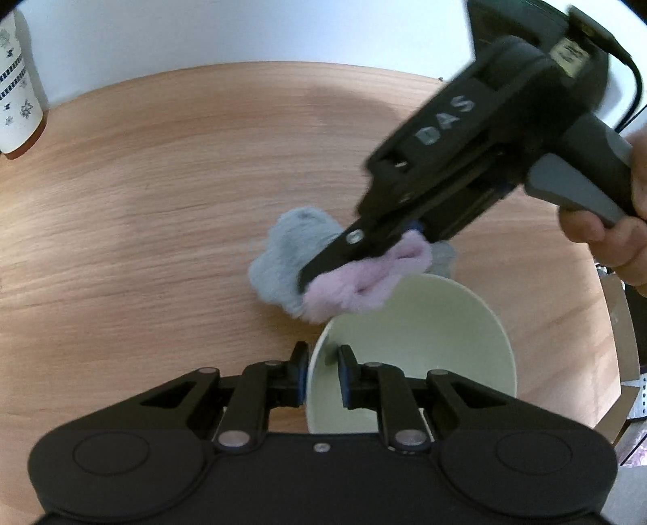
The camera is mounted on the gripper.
For the spot at pixel (94, 266) versus the spot at pixel (500, 283), closer to the camera is the spot at pixel (94, 266).
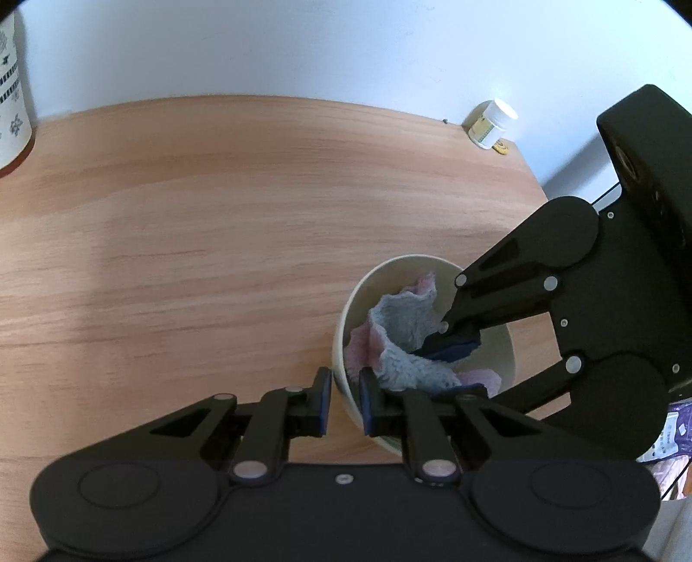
For the spot at pixel (572, 338) versus the spot at pixel (209, 238), closer to the camera is the spot at pixel (572, 338).
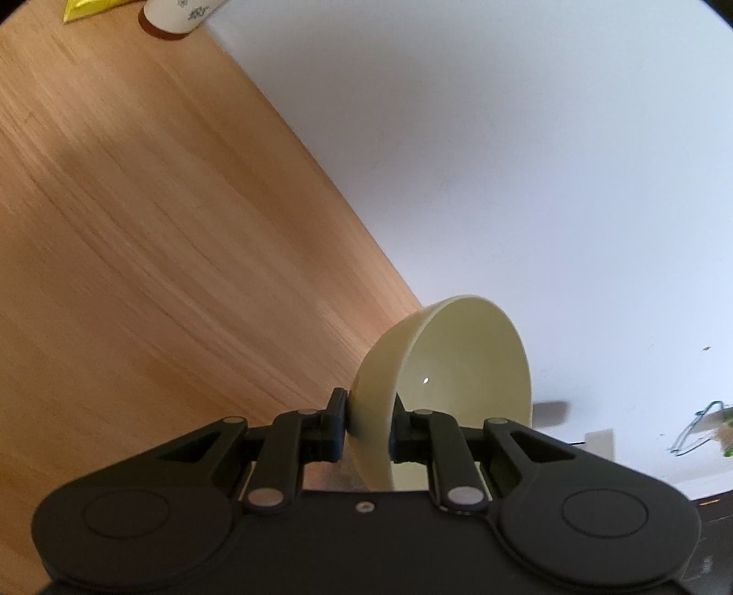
For the spot at pixel (234, 202) versus the spot at pixel (169, 276), closer to the camera is the spot at pixel (169, 276).
